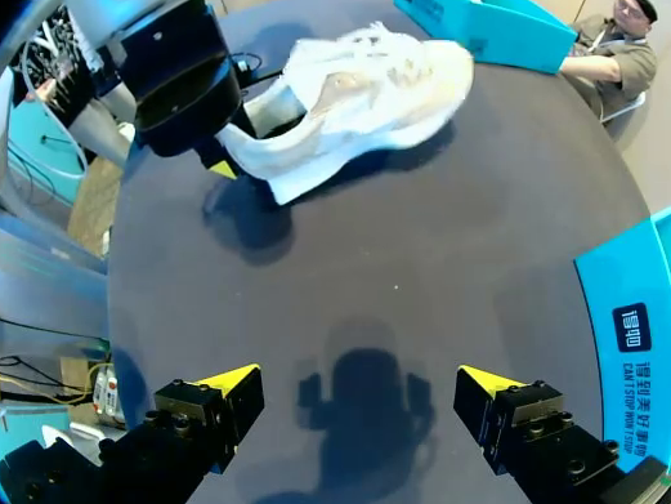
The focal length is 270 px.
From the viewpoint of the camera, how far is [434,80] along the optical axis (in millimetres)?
240

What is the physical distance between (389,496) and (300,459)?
10.4 centimetres

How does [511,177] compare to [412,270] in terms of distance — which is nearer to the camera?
[412,270]

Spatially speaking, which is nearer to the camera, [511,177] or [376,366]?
[376,366]

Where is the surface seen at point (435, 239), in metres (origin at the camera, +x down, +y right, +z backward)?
(-0.015, 0.107, -0.277)

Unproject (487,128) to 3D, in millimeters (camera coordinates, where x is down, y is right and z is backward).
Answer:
(-187, 217, -323)

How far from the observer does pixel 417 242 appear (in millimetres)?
277

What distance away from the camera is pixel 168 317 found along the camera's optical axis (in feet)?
0.911

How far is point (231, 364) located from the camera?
25.5 centimetres

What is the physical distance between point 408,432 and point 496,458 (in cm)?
19.6

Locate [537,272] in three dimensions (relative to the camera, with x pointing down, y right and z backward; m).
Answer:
(0.020, 0.235, -0.252)

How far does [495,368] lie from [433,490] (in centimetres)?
15.2

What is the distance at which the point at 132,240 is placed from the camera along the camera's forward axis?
0.320 metres

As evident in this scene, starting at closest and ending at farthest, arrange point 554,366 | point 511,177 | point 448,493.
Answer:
1. point 448,493
2. point 554,366
3. point 511,177

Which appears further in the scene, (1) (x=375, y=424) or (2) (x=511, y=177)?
(2) (x=511, y=177)

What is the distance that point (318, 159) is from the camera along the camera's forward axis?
261 millimetres

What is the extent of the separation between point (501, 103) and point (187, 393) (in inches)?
20.24

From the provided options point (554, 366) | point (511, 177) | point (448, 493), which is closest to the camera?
point (448, 493)

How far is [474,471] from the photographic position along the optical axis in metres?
0.189

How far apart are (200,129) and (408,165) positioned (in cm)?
24.6

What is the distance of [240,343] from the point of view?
0.856 feet

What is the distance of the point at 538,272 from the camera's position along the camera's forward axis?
25.2 cm

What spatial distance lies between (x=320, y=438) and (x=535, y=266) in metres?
0.306
